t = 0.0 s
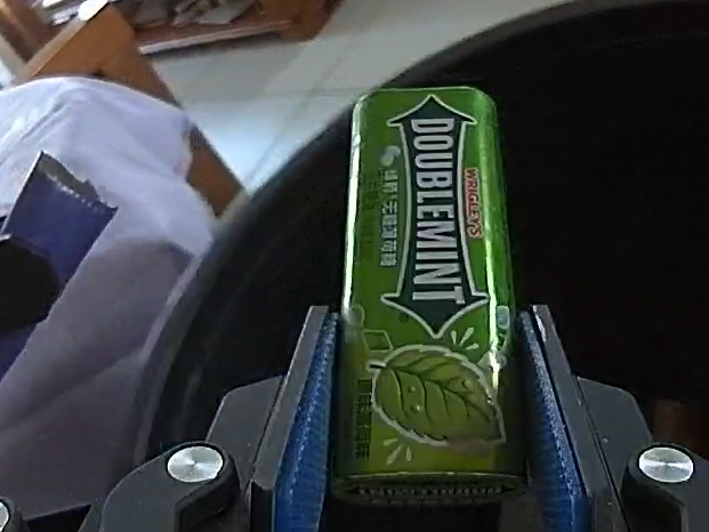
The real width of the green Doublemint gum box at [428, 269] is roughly 1.1 in.
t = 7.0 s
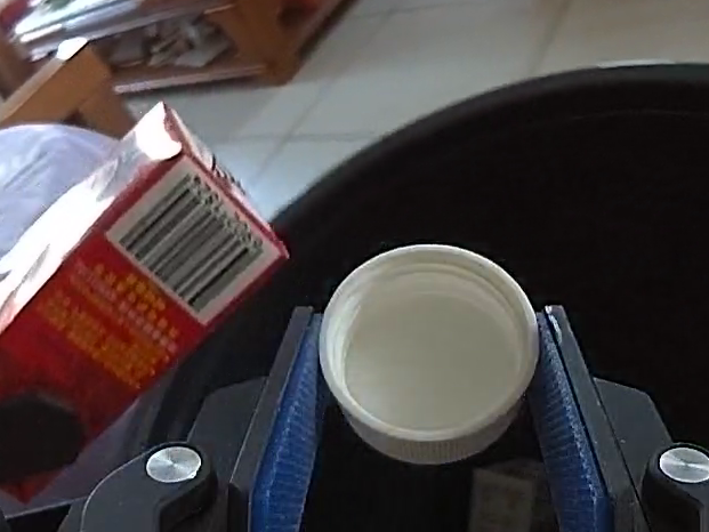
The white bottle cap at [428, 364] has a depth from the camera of 4.5 in.
